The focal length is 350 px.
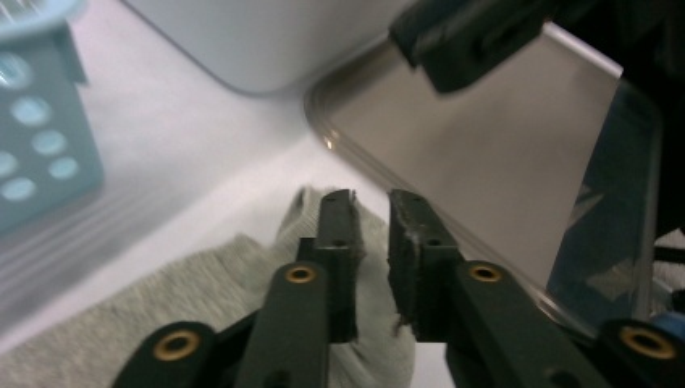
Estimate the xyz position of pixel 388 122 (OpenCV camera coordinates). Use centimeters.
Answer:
(3.0, -4.7, 23.0)

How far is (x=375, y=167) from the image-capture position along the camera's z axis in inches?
8.05

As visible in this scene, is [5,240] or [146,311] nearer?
[146,311]

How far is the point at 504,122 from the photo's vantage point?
27.0 centimetres

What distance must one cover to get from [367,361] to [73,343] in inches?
4.00

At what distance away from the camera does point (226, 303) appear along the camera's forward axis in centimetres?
12.1

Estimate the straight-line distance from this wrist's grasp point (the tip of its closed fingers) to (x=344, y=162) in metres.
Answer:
0.09

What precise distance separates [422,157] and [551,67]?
22.3 cm

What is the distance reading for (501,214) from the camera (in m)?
0.21

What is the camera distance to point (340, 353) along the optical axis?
124 mm

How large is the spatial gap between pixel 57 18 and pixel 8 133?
0.133 feet

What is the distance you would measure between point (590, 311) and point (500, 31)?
0.530 feet

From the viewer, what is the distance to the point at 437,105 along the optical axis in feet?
0.84

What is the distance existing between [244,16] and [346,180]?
9.5cm

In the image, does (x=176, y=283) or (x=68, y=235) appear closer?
(x=176, y=283)

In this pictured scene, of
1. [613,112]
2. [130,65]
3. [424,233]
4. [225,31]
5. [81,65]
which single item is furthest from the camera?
[613,112]

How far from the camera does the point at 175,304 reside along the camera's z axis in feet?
0.37

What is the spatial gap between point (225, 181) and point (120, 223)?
4.8cm

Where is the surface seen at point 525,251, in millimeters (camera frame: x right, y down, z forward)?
(107, 33, 203)

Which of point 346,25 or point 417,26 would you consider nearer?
point 417,26

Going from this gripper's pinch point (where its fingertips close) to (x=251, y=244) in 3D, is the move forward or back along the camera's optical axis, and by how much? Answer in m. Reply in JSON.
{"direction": "forward", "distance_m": 0.031}

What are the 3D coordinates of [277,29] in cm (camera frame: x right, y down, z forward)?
(-3.1, -7.9, 16.8)

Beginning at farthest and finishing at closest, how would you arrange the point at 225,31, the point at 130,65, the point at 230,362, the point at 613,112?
the point at 613,112 > the point at 130,65 > the point at 225,31 > the point at 230,362

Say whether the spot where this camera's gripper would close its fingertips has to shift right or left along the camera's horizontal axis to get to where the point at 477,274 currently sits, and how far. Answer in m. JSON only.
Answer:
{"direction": "right", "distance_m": 0.018}

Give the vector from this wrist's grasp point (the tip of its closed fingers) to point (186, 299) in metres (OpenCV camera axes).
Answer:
(-0.061, 0.028, 0.003)

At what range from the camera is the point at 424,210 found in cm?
9.4

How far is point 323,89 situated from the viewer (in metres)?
0.22
